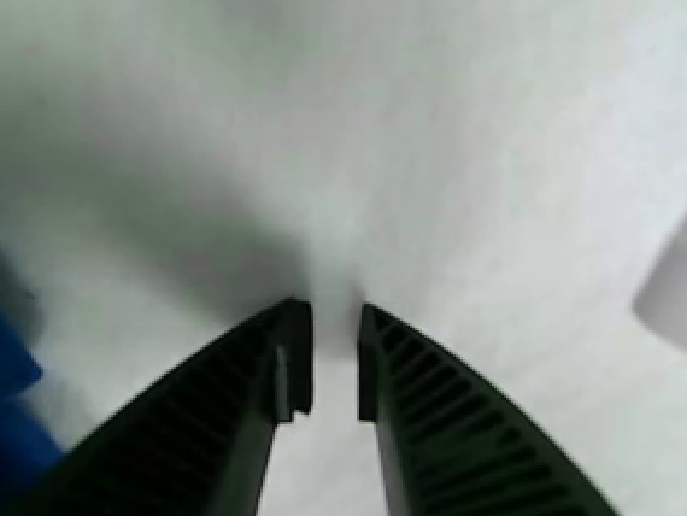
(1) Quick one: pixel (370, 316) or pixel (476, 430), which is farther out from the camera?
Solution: pixel (370, 316)
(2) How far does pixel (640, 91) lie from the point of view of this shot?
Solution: 124 mm
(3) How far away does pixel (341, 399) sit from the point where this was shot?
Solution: 147 mm
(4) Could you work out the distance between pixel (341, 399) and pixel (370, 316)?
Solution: 24 mm
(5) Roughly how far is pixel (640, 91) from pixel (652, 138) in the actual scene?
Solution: 9 mm
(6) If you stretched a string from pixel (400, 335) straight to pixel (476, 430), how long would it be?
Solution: 30 mm
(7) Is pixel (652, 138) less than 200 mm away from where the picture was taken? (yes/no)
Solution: yes
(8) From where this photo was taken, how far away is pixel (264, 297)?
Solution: 136 mm
